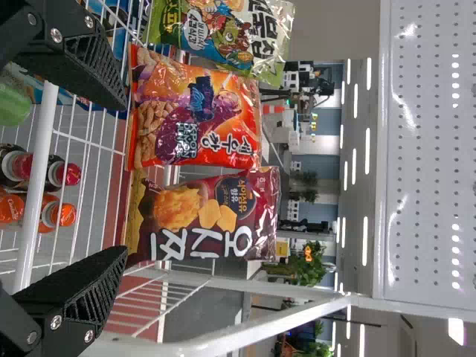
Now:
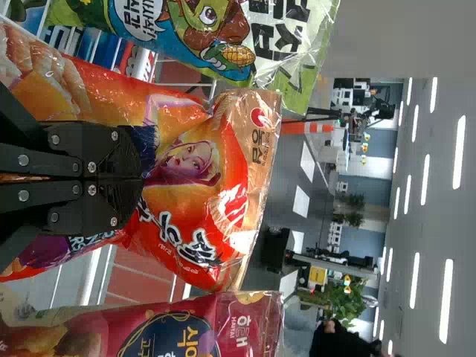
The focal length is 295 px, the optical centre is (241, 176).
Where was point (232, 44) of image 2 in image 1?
[242, 51]
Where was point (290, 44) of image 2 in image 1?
[269, 50]
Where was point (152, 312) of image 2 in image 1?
[222, 176]
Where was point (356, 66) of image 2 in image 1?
[301, 52]
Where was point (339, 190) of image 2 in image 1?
[293, 168]
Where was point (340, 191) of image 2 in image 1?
[294, 170]
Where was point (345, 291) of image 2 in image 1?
[307, 259]
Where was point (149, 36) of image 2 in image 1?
[199, 47]
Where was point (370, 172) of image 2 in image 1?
[320, 150]
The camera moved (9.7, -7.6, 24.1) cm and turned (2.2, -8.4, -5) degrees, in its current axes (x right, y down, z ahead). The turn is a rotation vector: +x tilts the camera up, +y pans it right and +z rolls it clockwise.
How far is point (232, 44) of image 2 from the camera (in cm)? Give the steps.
Same point in image 1: (242, 51)
Lens distortion: small
With the camera's turn undone = (242, 51) rotated by (-2.2, 8.4, 5) degrees = (296, 65)
Parallax in x = 296 - 232 = 64 px
Pixels from centre = 296 - 241 = 55 px
Depth = (focal length × move right - pixels from centre × move ahead) / parallax = (295 × 9.7 - 55 × 24.1) / 64 = (2861.5 - 1325.5) / 64 = 1536 / 64 = 24.0 cm
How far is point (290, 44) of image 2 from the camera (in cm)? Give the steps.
Same point in image 1: (269, 50)
Lens distortion: small
With the camera's turn undone = (269, 50) rotated by (-2.2, 8.4, 5) degrees = (323, 65)
Parallax in x = 323 - 290 = 33 px
Pixels from centre = 323 - 241 = 82 px
Depth = (focal length × move right - pixels from centre × move ahead) / parallax = (295 × 9.7 - 82 × 24.1) / 33 = (2861.5 - 1976.2) / 33 = 885.3 / 33 = 26.8 cm
